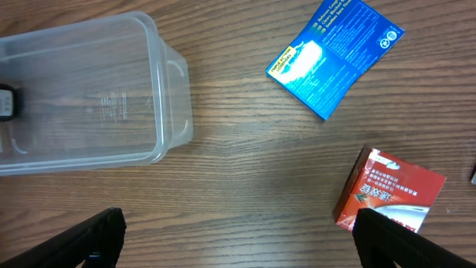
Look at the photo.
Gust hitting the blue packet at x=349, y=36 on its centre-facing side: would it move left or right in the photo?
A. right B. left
A.
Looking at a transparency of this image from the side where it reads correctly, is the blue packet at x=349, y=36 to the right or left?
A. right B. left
A.
